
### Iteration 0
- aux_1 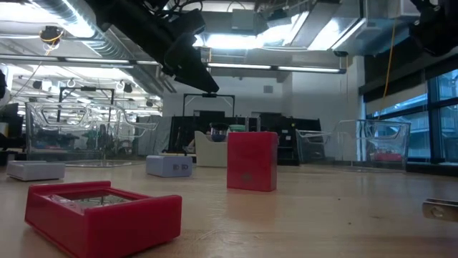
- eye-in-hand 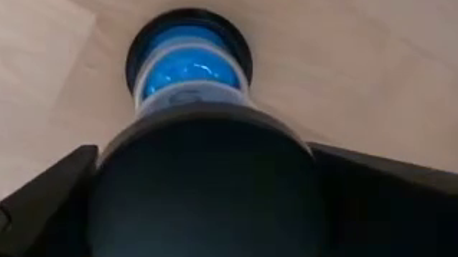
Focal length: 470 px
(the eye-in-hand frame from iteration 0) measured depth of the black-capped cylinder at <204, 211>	9 centimeters.

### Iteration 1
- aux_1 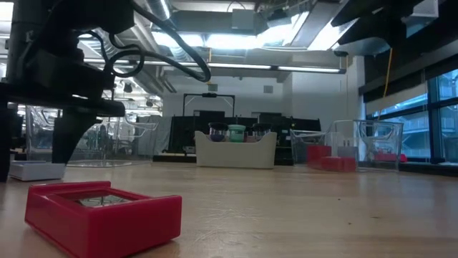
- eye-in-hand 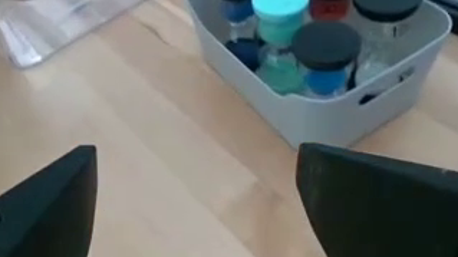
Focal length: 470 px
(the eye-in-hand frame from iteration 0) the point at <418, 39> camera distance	18 centimeters.
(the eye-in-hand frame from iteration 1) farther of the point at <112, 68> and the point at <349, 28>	The point at <112, 68>.
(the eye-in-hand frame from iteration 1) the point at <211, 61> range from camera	46 centimeters.
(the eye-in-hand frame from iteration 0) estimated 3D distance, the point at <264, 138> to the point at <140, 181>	2 centimeters.
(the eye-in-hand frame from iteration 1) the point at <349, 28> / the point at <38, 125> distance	30 centimeters.
